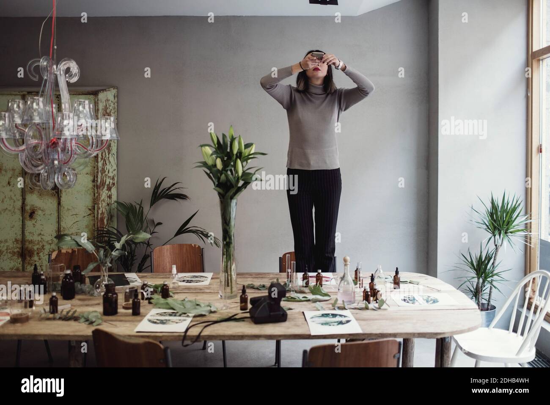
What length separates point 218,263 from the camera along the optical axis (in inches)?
181

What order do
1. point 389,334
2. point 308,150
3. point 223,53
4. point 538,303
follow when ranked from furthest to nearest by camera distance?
1. point 223,53
2. point 538,303
3. point 308,150
4. point 389,334

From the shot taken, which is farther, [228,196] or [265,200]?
[265,200]

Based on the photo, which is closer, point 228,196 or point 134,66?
point 228,196

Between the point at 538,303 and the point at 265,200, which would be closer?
the point at 538,303

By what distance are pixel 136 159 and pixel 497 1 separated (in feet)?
12.1

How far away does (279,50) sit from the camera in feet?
14.6

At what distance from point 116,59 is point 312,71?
2495 mm

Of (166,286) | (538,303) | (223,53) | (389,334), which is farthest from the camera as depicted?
(223,53)

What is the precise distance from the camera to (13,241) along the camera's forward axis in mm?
4445

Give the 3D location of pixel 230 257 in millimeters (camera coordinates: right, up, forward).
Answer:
(-212, -266, 2148)

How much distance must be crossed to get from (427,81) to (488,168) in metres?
1.04

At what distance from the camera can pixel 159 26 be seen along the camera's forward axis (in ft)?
14.6

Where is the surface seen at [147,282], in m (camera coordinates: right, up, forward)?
(-0.72, -0.45, 2.52)

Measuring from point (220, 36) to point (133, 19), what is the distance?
2.87 feet

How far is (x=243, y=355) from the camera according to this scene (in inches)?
135

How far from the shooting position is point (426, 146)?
4.48 metres

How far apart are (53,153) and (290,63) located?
2.65m

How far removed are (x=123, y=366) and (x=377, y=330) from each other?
0.98m

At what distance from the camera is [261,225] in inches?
179

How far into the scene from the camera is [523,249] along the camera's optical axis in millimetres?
4055

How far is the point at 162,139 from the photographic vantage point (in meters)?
4.51

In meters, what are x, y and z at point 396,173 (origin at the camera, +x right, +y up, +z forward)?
(1.22, 0.29, 4.50)
